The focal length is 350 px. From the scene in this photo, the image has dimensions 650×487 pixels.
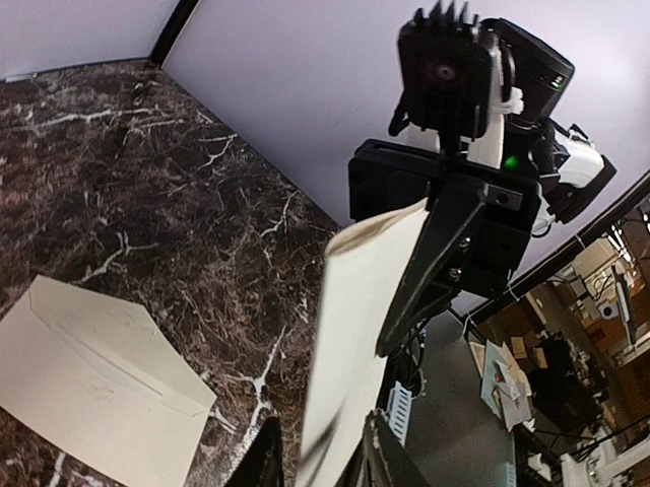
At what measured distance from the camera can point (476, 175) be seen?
0.162m

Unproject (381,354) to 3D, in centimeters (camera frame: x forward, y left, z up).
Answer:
(12.6, -2.5, -4.1)

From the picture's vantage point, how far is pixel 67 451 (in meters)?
0.200

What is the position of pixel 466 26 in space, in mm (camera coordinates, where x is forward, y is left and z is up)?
(93, -50, 73)

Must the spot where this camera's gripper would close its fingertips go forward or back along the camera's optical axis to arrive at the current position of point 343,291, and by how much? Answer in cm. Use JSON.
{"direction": "back", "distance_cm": 2.0}

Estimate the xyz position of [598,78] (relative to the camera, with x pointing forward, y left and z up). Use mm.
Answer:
(471, -554, 326)

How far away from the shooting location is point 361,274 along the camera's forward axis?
0.263ft

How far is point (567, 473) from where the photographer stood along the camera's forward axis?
24.73 inches

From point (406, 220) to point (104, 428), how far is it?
0.981ft

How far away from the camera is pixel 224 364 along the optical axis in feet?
1.188

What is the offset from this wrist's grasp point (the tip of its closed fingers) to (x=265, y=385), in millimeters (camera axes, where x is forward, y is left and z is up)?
(285, 61, -107)

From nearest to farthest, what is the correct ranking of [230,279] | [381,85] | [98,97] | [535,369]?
[230,279] → [98,97] → [381,85] → [535,369]

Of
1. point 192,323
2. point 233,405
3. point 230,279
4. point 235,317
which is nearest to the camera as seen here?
point 233,405

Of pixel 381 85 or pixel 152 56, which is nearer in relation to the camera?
pixel 381 85

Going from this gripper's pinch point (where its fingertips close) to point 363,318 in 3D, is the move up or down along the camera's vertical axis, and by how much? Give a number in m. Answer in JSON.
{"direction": "up", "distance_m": 0.034}

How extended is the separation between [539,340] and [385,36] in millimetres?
3458

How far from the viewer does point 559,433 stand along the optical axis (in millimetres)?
2592

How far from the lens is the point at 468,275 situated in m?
0.176

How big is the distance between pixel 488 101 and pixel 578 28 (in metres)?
0.654

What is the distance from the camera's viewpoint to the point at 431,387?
56.8 cm

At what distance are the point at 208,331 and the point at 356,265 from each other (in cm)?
34.0

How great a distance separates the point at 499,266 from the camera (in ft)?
0.568

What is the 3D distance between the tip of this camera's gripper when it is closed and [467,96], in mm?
125

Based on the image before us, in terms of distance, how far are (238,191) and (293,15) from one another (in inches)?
15.51

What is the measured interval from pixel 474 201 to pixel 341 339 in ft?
0.326

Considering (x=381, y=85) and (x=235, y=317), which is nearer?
(x=235, y=317)
